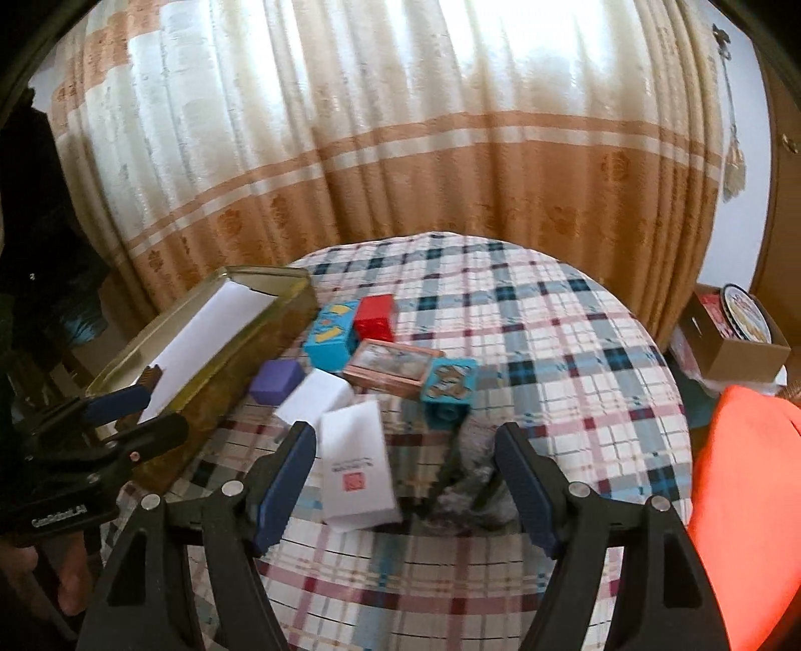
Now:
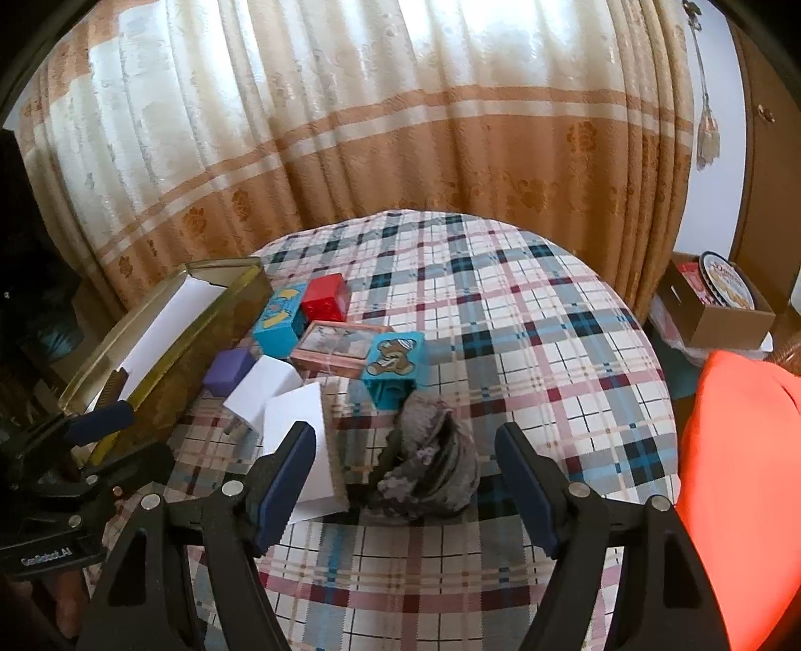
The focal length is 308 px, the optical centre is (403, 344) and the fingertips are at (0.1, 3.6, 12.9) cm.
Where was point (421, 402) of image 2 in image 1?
[477, 426]
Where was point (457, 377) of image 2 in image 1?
[503, 403]
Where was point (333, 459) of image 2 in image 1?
[389, 474]
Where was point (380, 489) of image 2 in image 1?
[440, 502]
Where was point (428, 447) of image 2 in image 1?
[486, 467]
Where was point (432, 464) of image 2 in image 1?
[488, 482]
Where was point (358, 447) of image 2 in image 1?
[411, 463]
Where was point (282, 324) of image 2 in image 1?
[335, 340]
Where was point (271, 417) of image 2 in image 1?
[329, 430]
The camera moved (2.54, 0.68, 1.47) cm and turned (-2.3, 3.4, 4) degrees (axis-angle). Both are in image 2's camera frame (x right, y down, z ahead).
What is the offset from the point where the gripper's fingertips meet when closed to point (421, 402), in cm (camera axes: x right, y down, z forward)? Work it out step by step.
Same point in image 1: (477, 426)
Lens distortion: too large to triangulate
Depth by eye ≈ 15.4 cm
Right of the camera = (x - centre x) * depth / focal length = (421 - 403) * 15.4 / 308 = 0.9 cm
Down from the camera = (y - centre y) * depth / focal length = (402 - 344) * 15.4 / 308 = 2.9 cm
Offset = (right, down, depth) - fingertips = (0.9, 2.9, 15.4) - (0.1, 3.6, 12.9) = (0.8, -0.7, 2.5) cm
Between the fingers? no
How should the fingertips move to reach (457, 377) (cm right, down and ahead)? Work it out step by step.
Same point in image 1: (503, 403)
Lens distortion: too large to triangulate
Depth by eye ≈ 19.6 cm
Right of the camera = (x - centre x) * depth / focal length = (457 - 403) * 19.6 / 308 = 3.4 cm
Down from the camera = (y - centre y) * depth / focal length = (377 - 344) * 19.6 / 308 = 2.1 cm
Offset = (right, down, depth) - fingertips = (3.4, 2.1, 19.6) - (0.1, 3.6, 12.9) = (3.3, -1.5, 6.7) cm
Between the fingers? no
